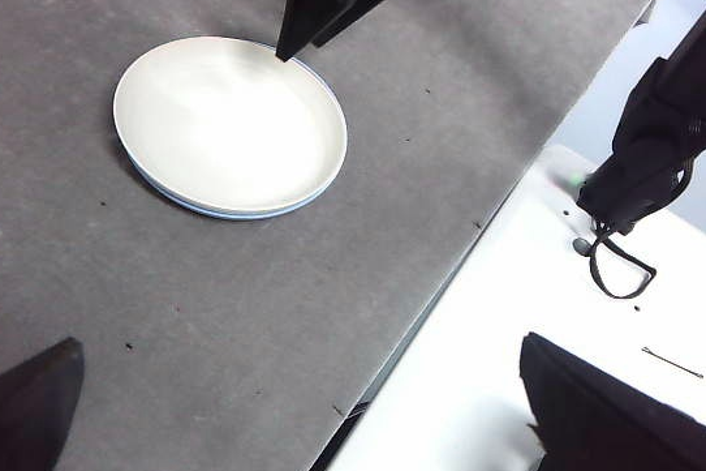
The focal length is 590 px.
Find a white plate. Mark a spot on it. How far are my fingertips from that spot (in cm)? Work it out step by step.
Where the fingertips would meet: pixel (308, 351), depth ≈ 12.3 cm
White plate: pixel (231, 123), depth ≈ 53.6 cm
Forward = object depth − fingertip depth = 53.6 − 12.3 = 41.3 cm
Right of the fingertips ≈ -6.7 cm
Down from the fingertips ≈ -10.8 cm
Total distance = √(forward² + right² + down²) = √(41.3² + (-6.7)² + (-10.8)²) = 43.2 cm
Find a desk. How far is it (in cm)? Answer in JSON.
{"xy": [8, 93], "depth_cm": 51.6}
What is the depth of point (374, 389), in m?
0.450
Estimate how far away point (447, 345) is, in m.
0.476
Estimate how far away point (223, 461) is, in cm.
39.9
